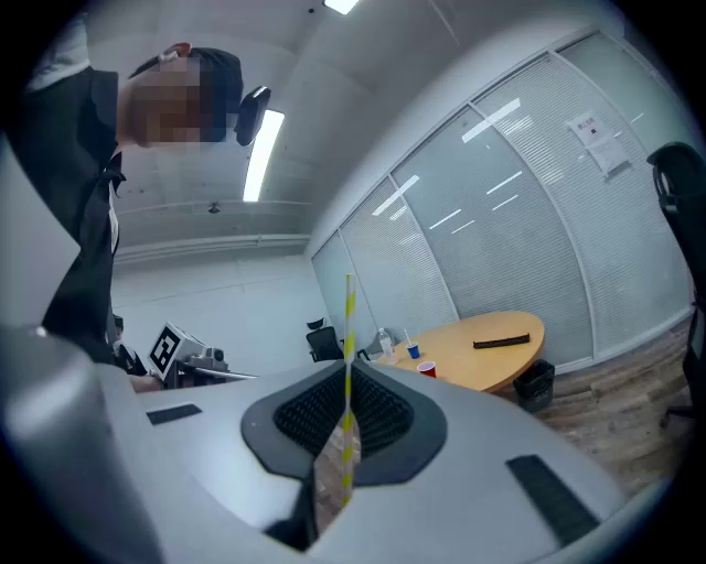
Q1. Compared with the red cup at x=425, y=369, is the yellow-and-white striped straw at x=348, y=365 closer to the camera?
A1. yes

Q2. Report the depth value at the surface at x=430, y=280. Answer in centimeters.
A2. ~155.8 centimeters

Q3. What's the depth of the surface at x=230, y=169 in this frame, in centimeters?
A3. ~200.3 centimeters

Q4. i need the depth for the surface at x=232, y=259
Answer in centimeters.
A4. ~269.6 centimeters

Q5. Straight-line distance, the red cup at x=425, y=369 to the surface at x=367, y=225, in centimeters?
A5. ~182.4 centimeters

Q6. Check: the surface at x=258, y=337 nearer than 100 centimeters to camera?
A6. no

